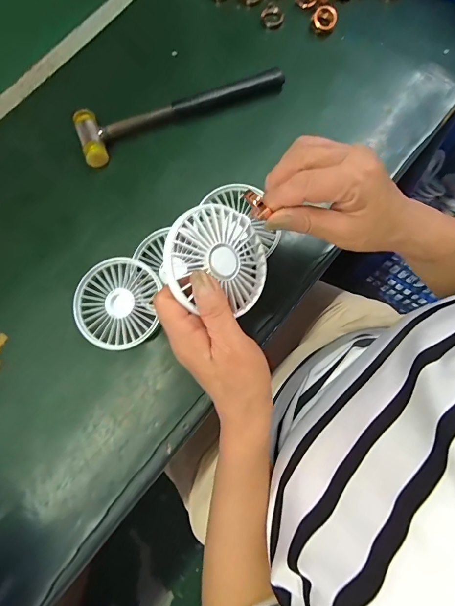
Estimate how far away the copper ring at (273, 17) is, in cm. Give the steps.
Endpoints: (272, 4), (272, 29)
Actual size: about 3.1 cm
Apparent size = 29 - 4 = 25 px
Focal length: about 350 px
Distance = focal length * actual size / apparent size = 350 * 3.1 / 25 = 43.4 cm
